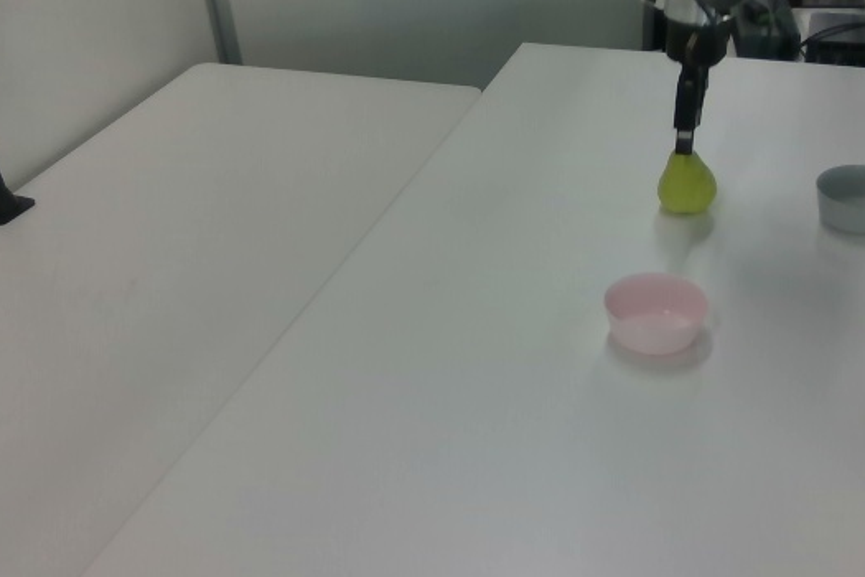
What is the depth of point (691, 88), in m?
1.228
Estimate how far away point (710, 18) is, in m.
1.201
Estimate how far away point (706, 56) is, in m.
1.235
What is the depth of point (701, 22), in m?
1.204
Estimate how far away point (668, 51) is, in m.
1.260
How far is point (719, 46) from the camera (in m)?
1.234
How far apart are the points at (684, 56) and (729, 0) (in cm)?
16.8
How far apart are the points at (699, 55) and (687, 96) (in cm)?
5.3
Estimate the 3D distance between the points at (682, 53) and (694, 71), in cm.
2.7
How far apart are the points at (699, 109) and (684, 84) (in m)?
0.049
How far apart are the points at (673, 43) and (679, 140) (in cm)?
12.1
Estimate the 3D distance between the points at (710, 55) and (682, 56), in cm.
3.4
